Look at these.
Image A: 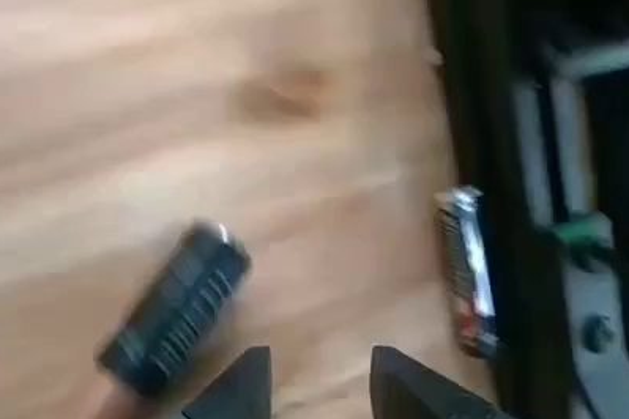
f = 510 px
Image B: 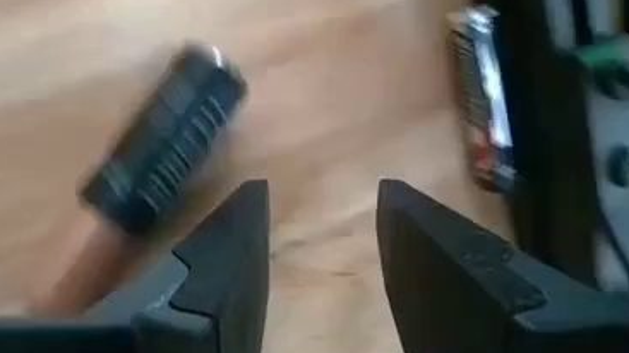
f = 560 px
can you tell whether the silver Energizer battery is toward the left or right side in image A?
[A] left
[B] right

[B]

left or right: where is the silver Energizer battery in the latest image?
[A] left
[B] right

[B]

